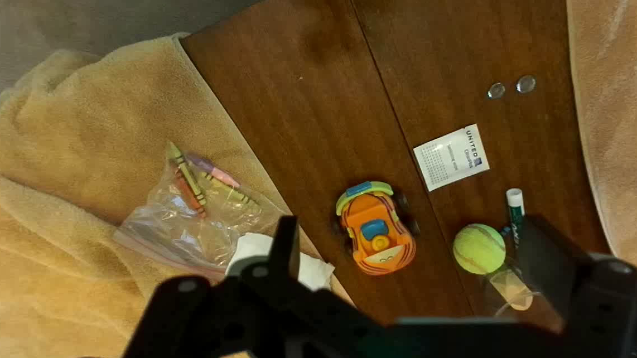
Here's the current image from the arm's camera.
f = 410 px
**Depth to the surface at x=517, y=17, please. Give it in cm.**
The surface at x=517, y=17 sits about 43.3cm away.

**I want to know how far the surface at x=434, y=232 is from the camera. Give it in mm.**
I'd estimate 543mm.

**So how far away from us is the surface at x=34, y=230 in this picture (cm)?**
Close to 49.9cm.

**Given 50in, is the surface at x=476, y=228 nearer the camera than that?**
Yep

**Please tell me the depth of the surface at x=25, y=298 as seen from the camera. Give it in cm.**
That's 58.5cm.

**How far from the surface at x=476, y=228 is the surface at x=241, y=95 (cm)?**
roughly 32.9cm

